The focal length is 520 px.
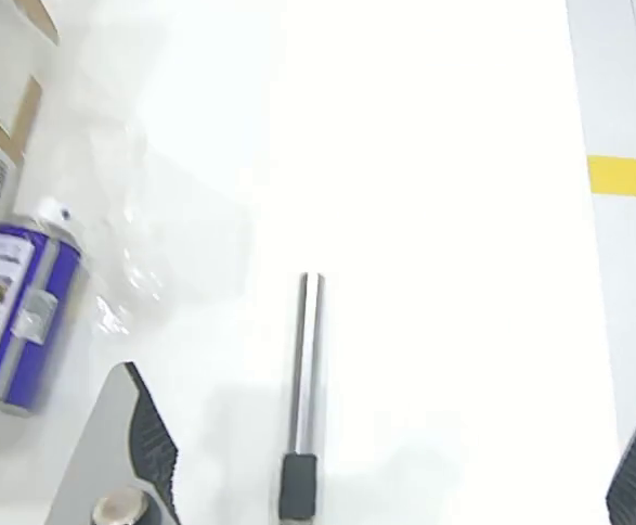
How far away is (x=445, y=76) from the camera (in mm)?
371

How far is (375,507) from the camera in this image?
0.875 ft

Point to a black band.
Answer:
[297, 482]

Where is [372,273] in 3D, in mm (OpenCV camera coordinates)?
(31, 12, 318)

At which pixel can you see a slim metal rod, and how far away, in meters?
(308, 372), 0.294 meters

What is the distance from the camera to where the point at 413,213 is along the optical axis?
331 mm

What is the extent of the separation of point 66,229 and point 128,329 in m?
0.07

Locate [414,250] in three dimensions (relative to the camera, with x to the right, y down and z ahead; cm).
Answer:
(5.7, -0.3, 32.2)

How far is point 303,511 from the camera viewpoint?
253 millimetres

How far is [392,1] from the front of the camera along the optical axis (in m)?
0.40

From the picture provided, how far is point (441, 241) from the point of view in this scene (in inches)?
12.71

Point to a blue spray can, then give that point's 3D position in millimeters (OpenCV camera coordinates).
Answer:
(10, 304), at (-148, 23, 283)

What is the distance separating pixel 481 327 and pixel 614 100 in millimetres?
1062

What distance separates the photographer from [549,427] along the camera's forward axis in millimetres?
273

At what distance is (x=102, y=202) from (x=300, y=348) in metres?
0.15

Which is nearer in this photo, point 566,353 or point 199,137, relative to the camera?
point 566,353

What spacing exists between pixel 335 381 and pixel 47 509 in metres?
0.16

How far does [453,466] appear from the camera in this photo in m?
0.27
